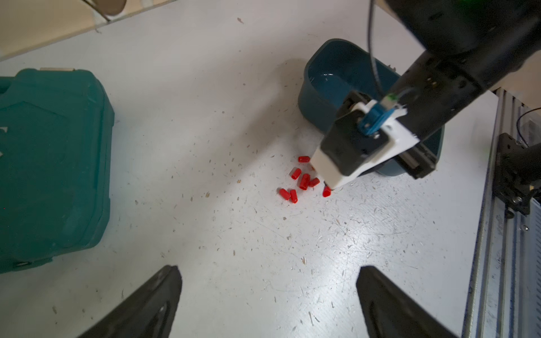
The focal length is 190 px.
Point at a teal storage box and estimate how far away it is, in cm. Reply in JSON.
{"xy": [57, 114], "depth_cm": 19.3}
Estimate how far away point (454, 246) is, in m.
0.31
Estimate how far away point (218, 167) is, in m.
0.27
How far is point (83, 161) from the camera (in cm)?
18.4
